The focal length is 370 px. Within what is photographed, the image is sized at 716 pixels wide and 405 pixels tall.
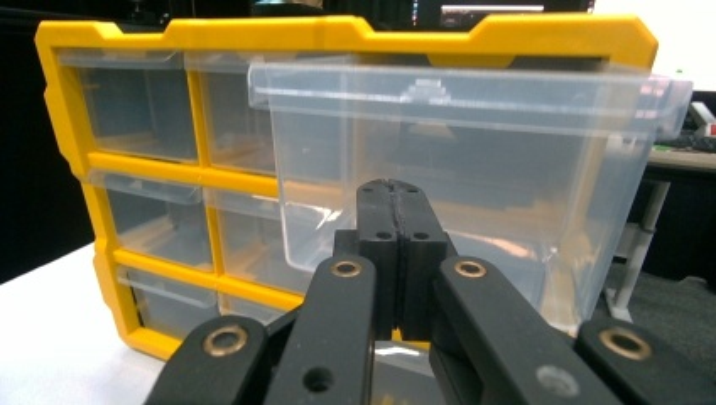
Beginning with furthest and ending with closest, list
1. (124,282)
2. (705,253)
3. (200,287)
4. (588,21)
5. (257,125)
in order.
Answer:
1. (705,253)
2. (124,282)
3. (200,287)
4. (257,125)
5. (588,21)

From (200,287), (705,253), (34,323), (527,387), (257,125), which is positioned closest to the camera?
(527,387)

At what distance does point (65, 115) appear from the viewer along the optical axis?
0.968ft

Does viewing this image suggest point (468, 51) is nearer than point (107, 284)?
Yes

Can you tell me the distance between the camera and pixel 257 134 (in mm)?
252

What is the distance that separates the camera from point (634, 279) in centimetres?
145.0

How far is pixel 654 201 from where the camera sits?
1323mm

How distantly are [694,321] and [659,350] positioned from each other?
2.045 metres

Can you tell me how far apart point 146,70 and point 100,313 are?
32.6cm

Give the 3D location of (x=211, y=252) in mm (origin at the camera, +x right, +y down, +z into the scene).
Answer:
(-119, 41, 301)

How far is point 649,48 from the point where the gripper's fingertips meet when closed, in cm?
13.9

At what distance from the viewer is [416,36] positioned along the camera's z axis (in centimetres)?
18.3

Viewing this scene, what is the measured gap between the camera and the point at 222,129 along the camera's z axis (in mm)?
259

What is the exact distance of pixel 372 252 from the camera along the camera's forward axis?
8.3 centimetres

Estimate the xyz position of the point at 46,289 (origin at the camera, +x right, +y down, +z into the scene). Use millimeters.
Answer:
(-410, 115, 481)

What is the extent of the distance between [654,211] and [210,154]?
1.599 m

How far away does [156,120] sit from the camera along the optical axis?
28.1 centimetres

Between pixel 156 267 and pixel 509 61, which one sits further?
pixel 156 267

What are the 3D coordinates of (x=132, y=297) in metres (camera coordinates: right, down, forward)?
(-0.228, 0.097, 0.371)

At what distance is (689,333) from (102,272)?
77.26 inches

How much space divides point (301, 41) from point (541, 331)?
19.5 centimetres

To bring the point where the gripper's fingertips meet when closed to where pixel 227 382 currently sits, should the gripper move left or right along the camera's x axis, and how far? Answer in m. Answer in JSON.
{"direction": "left", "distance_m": 0.027}

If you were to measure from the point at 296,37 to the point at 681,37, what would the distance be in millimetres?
1478

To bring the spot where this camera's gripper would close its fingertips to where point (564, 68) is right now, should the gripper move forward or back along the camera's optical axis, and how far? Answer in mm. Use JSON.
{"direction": "forward", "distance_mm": 58}

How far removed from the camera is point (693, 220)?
65.85 inches

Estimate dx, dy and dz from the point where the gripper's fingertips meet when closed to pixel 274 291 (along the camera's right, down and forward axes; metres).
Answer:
(-0.075, 0.065, 0.181)
